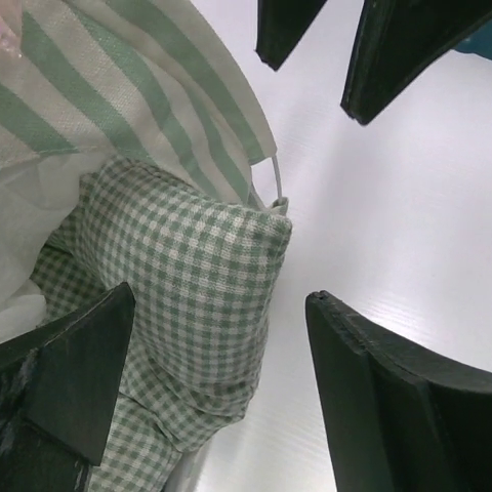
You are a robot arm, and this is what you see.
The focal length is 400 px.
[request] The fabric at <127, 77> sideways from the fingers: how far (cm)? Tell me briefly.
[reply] Roughly 3.0 cm left for the fabric at <127, 77>.
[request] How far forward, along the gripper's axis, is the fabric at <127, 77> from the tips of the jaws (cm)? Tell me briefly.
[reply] 5.5 cm more.
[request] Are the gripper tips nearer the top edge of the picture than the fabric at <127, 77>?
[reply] No.
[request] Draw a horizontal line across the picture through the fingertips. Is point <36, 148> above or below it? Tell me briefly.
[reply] In the picture, point <36, 148> is above the fingertips.
